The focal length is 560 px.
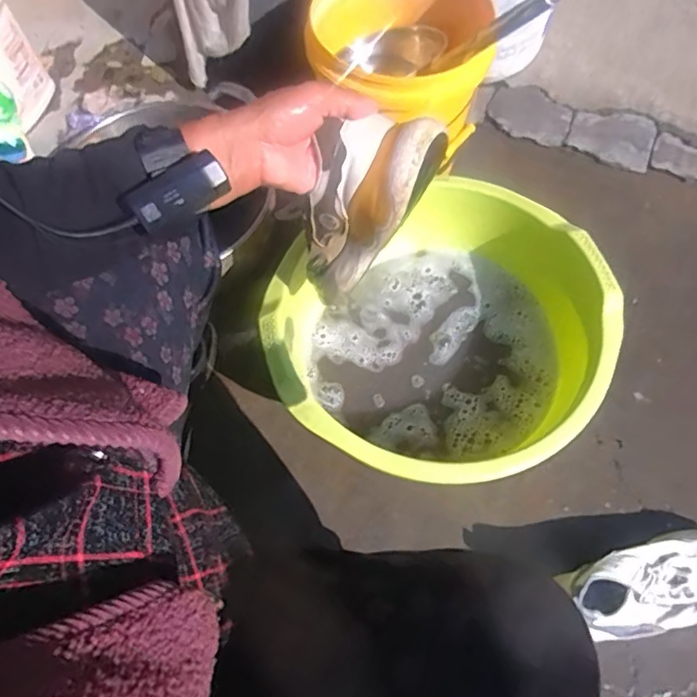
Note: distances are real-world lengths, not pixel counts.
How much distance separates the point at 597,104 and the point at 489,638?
3.531 ft

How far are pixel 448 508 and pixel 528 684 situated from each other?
0.463 m

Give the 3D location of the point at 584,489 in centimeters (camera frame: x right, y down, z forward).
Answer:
(32.4, 19.4, 76.6)

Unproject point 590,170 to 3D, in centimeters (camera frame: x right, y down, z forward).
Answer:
(43.7, -32.2, 101.4)

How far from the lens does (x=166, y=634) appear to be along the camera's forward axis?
24.3 cm

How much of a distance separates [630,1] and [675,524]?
3.406 feet

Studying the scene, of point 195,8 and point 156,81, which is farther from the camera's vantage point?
point 156,81

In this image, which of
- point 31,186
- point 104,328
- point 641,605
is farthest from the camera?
point 641,605

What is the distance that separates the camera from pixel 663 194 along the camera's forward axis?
981 mm

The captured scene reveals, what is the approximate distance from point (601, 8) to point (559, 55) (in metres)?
0.151

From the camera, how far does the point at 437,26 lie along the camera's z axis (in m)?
0.882

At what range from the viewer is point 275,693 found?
0.349m

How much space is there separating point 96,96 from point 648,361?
107.7 cm

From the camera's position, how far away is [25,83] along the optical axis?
0.999 metres

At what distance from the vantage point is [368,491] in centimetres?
77.2

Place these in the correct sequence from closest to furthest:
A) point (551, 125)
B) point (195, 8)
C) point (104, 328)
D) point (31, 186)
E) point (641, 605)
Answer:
point (31, 186) < point (104, 328) < point (641, 605) < point (195, 8) < point (551, 125)

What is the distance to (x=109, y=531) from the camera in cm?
26.7

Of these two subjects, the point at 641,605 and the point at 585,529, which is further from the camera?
the point at 585,529

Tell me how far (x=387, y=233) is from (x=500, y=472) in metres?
0.282

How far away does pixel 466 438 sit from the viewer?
0.702 metres

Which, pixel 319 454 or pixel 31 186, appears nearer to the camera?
pixel 31 186

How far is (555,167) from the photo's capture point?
40.19 inches

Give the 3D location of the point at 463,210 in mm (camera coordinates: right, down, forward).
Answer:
(162, -196, 794)
